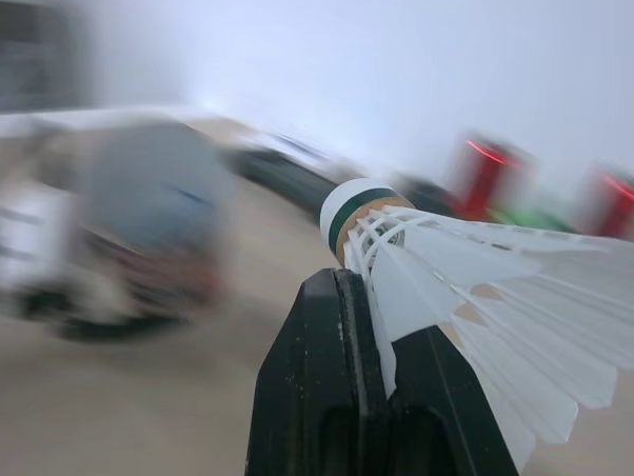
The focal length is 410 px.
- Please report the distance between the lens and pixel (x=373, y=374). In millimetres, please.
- 62 mm
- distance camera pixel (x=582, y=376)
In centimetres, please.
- 10.2 cm
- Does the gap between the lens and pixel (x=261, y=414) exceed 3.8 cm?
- yes
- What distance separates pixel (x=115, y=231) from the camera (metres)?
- 0.198 m
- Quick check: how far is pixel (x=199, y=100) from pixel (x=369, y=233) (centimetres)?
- 87.4 cm
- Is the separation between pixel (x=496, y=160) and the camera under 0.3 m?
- no
